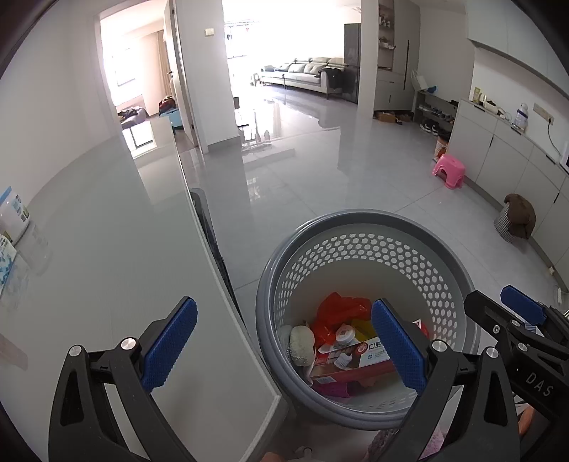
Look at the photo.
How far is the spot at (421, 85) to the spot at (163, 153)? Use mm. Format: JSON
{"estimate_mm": 3980}
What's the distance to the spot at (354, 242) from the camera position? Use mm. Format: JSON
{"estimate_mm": 289}
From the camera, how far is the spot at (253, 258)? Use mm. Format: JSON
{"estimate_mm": 1139}
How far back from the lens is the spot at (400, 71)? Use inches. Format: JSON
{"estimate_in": 93.6}
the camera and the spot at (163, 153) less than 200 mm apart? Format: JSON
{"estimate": false}
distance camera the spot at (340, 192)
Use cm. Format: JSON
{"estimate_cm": 151.1}
